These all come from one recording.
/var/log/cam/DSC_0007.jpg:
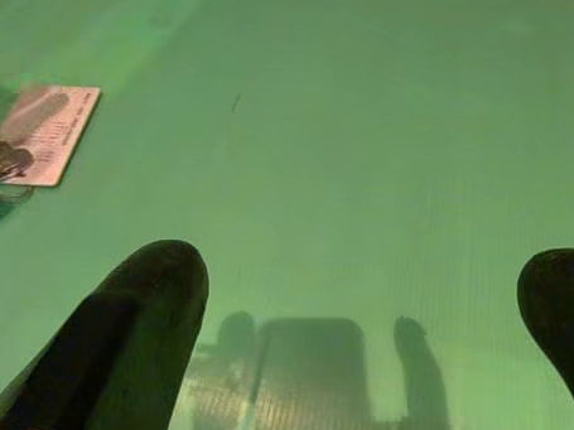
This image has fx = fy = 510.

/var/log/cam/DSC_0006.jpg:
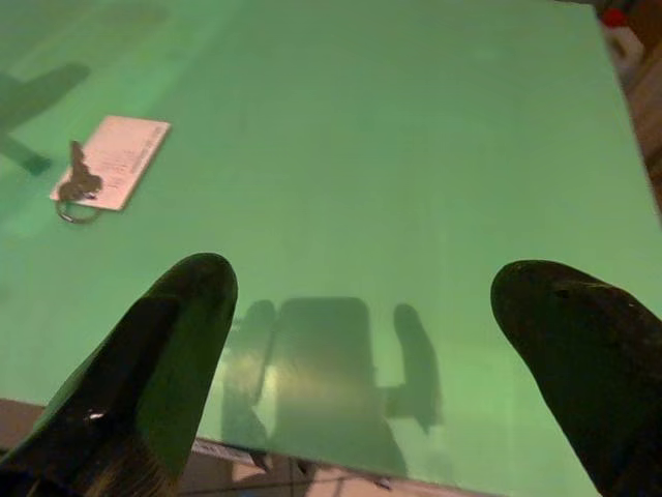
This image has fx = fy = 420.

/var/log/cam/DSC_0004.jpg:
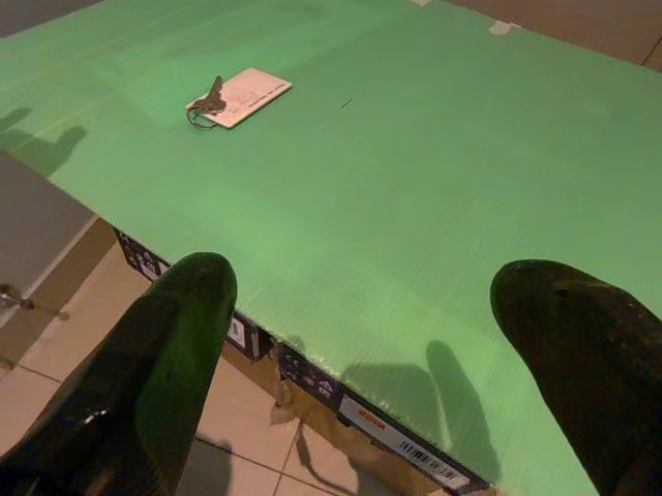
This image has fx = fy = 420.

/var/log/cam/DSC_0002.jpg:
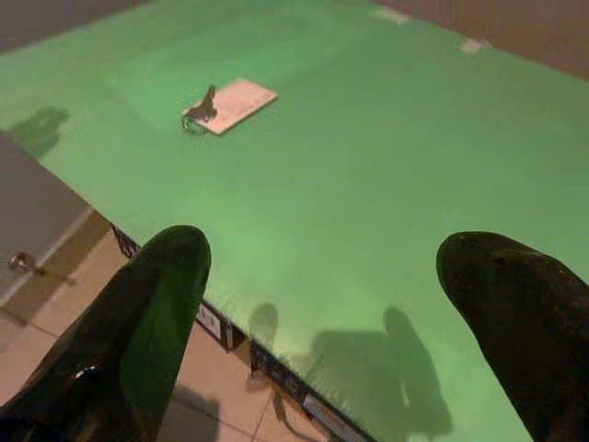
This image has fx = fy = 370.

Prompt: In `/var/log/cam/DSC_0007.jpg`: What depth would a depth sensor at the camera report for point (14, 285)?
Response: 26.0 centimetres.

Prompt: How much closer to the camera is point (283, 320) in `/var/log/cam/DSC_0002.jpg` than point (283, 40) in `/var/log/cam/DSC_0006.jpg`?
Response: 15.8 centimetres.

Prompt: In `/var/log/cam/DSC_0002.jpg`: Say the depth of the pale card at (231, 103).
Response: 34.0 centimetres.

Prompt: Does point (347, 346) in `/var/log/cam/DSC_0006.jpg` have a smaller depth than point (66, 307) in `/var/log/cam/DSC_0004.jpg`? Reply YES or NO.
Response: YES.

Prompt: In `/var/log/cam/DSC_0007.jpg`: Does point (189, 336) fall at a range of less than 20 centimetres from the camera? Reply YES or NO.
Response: YES.

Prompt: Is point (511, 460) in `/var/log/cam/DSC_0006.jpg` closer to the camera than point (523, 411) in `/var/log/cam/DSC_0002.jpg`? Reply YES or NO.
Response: NO.

